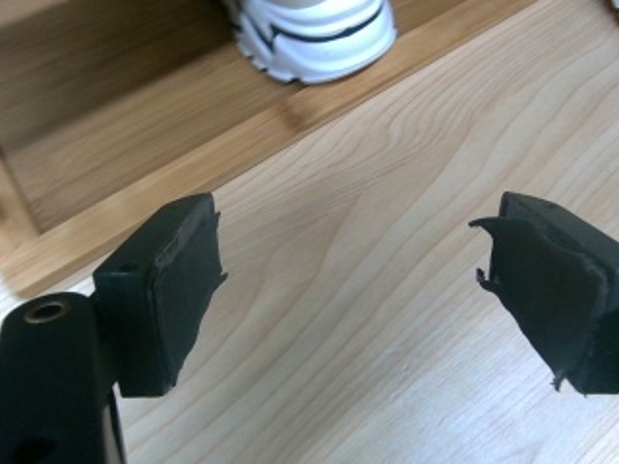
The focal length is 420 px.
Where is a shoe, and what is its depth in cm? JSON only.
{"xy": [310, 41], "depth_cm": 20.9}
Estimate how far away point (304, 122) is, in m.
0.220
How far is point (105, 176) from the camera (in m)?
0.209
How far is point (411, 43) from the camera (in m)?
0.244
